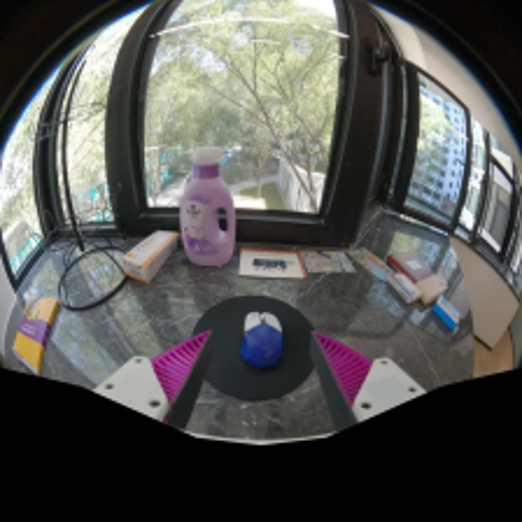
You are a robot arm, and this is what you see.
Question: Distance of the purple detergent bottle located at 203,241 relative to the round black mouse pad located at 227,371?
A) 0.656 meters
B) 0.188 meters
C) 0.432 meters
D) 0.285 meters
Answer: D)

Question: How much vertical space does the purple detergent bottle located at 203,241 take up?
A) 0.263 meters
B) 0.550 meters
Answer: A)

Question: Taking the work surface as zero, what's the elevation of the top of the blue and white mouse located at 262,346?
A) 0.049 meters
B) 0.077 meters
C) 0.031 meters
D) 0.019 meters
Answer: A)

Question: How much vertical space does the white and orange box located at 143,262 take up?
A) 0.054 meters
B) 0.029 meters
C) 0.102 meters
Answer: A)

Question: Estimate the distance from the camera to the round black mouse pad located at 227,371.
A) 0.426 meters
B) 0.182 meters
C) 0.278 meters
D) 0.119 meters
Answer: C)

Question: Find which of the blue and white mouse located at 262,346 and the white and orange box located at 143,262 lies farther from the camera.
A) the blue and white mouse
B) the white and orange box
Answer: B)

